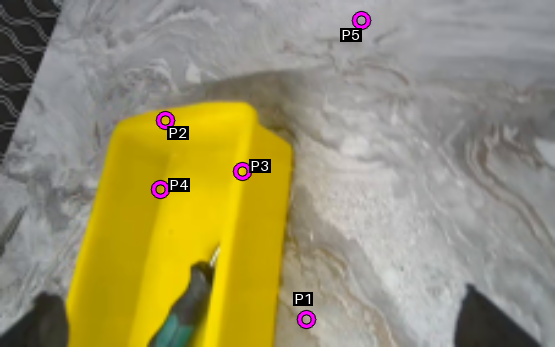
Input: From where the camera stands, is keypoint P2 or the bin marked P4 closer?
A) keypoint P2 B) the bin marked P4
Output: A
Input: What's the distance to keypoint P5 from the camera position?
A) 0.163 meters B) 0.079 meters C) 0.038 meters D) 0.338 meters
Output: D
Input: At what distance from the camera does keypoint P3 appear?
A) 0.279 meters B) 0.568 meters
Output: A
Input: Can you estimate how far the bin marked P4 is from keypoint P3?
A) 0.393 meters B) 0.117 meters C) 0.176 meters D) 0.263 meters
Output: C
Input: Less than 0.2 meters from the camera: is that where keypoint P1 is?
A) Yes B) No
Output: B
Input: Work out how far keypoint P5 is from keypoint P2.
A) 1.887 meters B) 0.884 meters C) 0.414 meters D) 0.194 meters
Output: D
